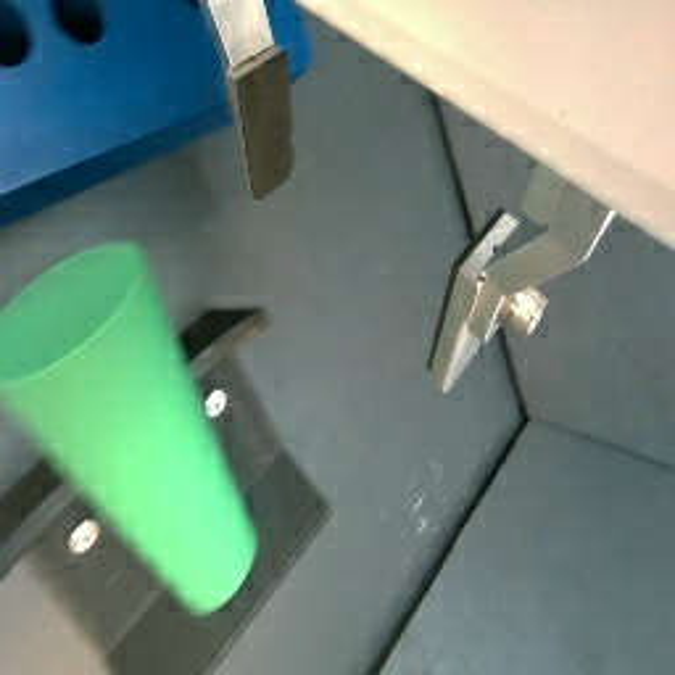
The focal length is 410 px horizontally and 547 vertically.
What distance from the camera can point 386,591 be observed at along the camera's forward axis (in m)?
0.31

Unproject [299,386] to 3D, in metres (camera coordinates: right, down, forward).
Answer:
(-0.019, 0.023, 0.262)

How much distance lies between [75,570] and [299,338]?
147 mm

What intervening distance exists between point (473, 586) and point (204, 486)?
9.74 inches

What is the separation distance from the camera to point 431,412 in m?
0.33

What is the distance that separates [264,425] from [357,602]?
0.420ft

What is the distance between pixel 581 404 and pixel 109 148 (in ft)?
1.27

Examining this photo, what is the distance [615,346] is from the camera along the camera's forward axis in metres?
0.34

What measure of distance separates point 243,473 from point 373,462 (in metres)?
0.10

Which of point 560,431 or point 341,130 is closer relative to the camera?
point 341,130

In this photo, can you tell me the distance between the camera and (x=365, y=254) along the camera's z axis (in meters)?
0.29

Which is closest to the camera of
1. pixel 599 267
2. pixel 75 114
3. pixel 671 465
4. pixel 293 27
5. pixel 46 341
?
pixel 46 341

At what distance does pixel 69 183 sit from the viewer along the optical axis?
0.557 feet

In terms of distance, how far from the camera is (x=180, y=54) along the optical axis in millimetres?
170

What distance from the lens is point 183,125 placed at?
0.18 meters

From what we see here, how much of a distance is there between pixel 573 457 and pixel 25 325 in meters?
0.41

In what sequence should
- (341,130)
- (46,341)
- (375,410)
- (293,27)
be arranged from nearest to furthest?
(46,341), (293,27), (341,130), (375,410)

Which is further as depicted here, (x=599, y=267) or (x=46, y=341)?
(x=599, y=267)

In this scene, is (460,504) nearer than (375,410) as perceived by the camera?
No

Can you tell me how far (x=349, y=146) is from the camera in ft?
0.91

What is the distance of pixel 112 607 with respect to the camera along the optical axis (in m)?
0.20

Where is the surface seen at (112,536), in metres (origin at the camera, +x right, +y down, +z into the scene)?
(-0.107, 0.073, 0.200)

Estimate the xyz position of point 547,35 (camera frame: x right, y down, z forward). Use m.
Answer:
(0.037, -0.038, 0.069)
